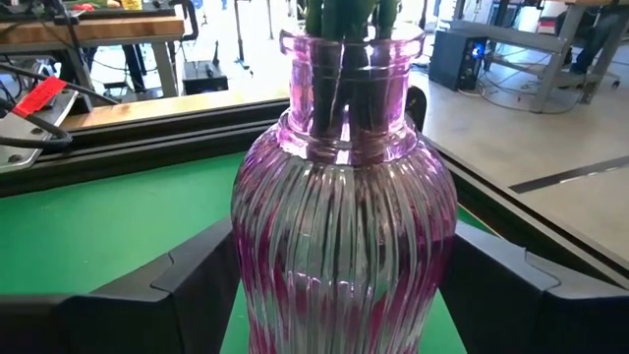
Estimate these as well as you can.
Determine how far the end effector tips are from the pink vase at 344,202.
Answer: 0.041 metres
